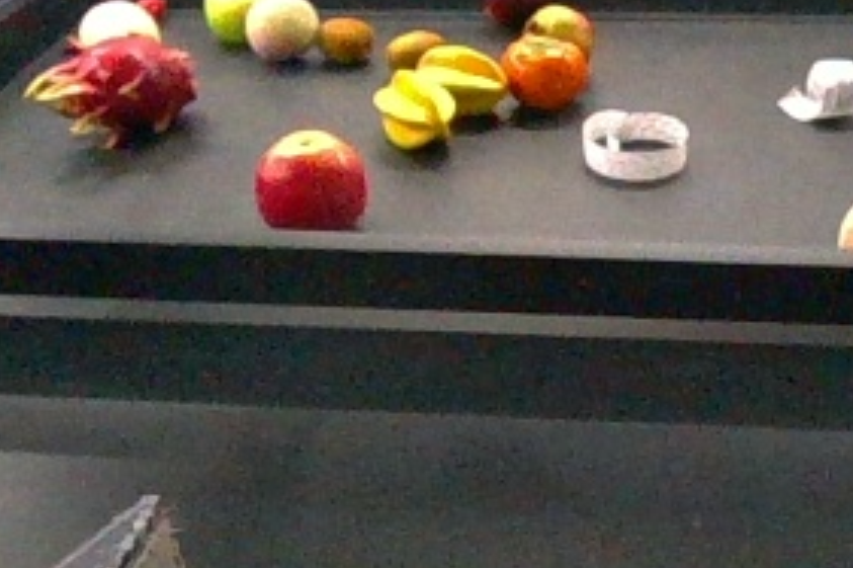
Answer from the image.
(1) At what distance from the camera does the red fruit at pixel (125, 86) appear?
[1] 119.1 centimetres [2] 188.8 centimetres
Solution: 1
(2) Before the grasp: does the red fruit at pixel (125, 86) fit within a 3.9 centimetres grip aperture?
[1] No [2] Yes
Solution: 1
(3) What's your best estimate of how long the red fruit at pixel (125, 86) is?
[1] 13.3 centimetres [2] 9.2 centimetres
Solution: 1
